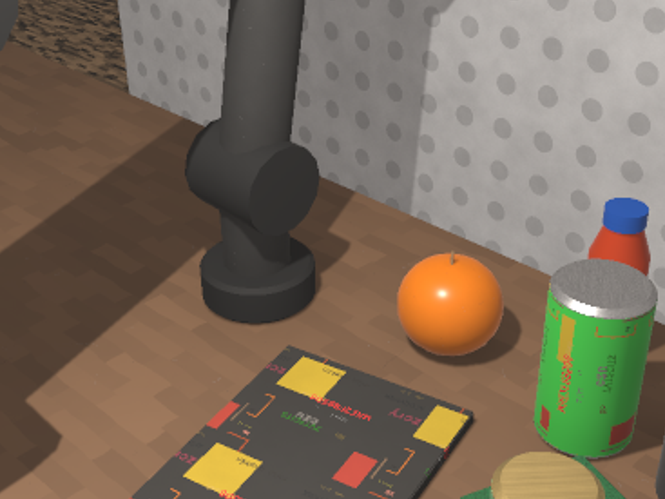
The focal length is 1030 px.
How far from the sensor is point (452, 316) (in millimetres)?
757

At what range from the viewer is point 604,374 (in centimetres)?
66.3

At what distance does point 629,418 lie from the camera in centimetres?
69.2

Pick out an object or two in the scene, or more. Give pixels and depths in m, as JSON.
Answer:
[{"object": "book", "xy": [287, 494], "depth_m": 0.663}, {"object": "can", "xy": [593, 356], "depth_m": 0.657}]

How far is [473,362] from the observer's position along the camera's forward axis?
0.795 m

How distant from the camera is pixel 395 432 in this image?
713 mm

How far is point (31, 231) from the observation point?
0.974 metres

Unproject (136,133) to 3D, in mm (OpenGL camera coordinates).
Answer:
(-224, 132, -1160)

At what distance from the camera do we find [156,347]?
0.814 metres

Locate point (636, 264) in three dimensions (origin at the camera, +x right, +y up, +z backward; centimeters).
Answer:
(21.4, -1.0, -74.5)

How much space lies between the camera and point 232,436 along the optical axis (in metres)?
0.710
